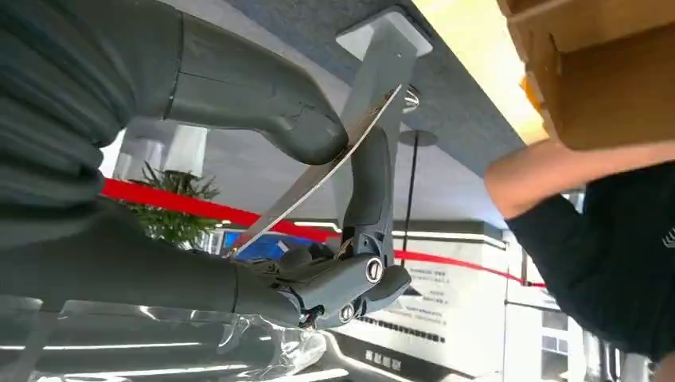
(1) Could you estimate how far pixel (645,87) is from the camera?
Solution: about 0.173 m
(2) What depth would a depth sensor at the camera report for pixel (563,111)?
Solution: about 0.198 m
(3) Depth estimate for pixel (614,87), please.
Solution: about 0.182 m
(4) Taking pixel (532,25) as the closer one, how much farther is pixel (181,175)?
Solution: about 2.392 m
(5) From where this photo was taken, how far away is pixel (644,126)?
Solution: about 0.168 m
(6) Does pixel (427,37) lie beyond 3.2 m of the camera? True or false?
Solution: false
